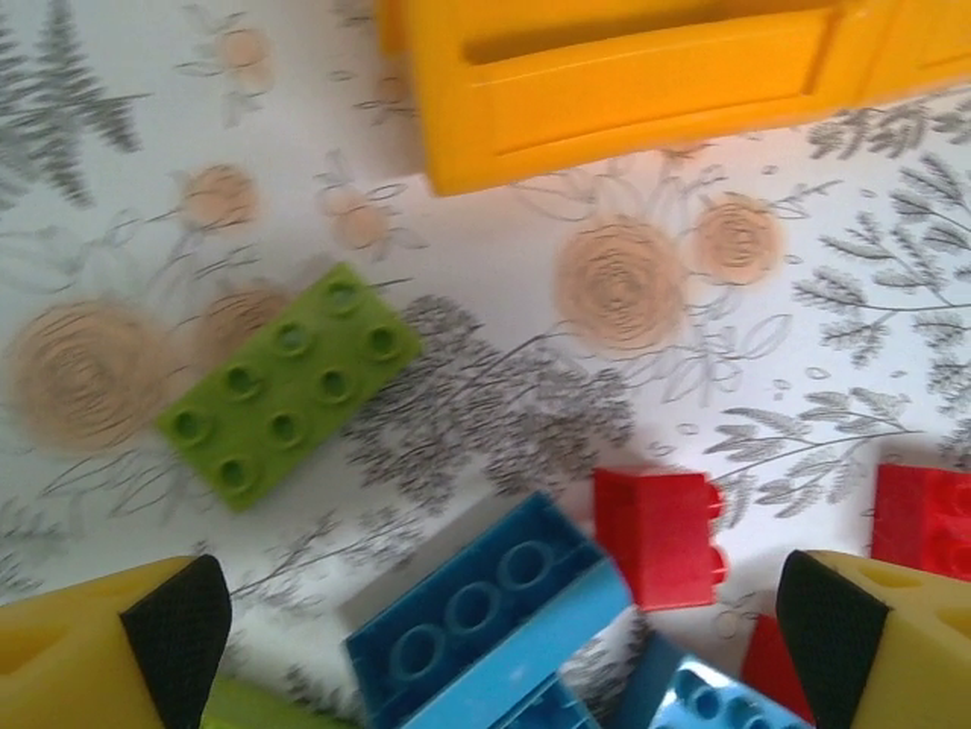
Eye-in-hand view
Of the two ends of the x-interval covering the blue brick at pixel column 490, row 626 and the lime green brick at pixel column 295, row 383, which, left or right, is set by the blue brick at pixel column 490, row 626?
Right.
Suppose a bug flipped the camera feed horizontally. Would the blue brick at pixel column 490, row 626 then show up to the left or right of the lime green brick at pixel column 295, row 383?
Left.
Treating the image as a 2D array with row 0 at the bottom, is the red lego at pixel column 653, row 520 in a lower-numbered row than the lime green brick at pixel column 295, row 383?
Yes.
